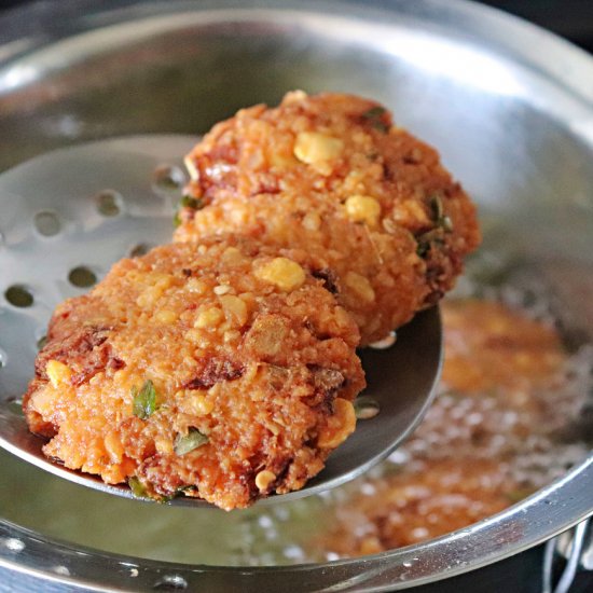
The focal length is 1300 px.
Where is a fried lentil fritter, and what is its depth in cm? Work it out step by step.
Pixel: (198, 373)
Edge pixels: (27, 392), (354, 357)
Size in the image = √((354 - 27)² + (392 - 357)²) = 329 px
Physical size ≈ 5.9 cm
Depth = focal length · physical size / size in the image = 1300 · 5.9 / 329 = 23.3 cm
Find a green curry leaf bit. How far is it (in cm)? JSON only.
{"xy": [440, 215], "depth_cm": 26.8}
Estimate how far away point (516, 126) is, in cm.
33.8
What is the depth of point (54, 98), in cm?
34.0
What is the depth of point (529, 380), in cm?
34.2
